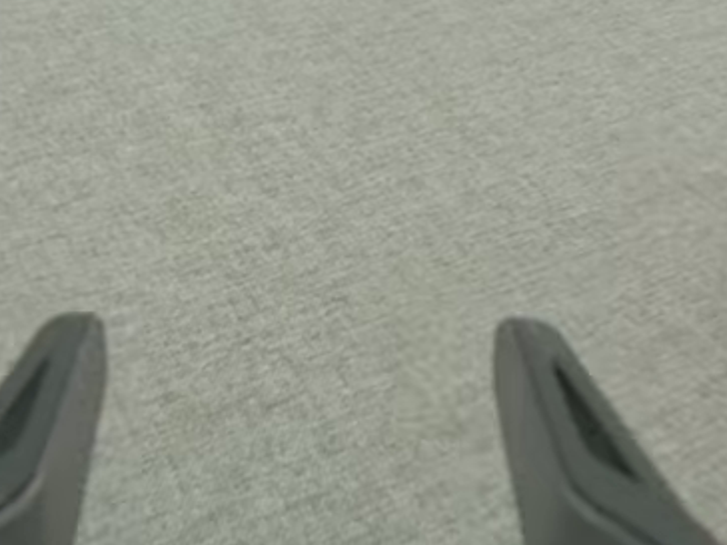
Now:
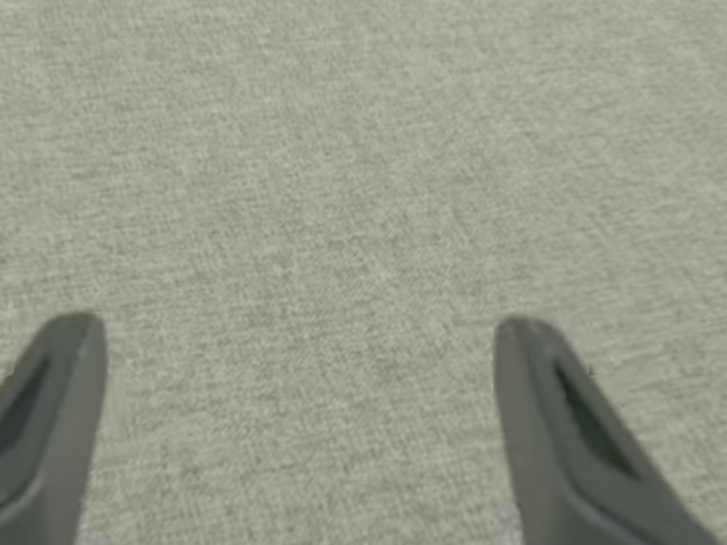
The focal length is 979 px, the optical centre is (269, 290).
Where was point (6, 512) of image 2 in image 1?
on the gripper
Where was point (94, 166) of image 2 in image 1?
out of view
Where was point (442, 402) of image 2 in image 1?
out of view
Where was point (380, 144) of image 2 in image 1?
out of view
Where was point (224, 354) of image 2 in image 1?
out of view
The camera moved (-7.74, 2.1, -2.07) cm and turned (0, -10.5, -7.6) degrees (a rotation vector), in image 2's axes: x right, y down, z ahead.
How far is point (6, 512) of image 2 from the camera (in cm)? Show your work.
Same point in image 1: it moves with the camera, so can't triangulate
Depth by eye ≈ 7.7 cm
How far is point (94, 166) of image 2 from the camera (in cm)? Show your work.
Same point in image 1: out of view, so can't triangulate
Depth by eye ≈ 20.1 cm
